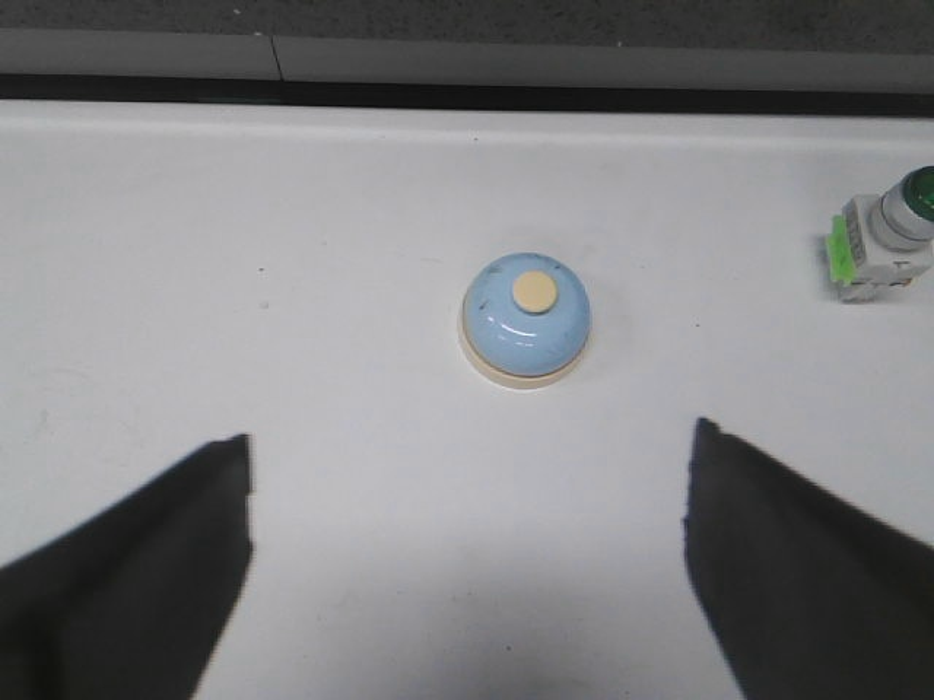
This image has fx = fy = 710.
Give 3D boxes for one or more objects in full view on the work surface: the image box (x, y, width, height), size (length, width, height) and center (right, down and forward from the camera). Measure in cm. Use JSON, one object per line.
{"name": "blue round button", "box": [463, 252, 128, 126], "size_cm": [5.5, 5.2, 4.0], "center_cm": [2.7, -1.4, 32.8]}

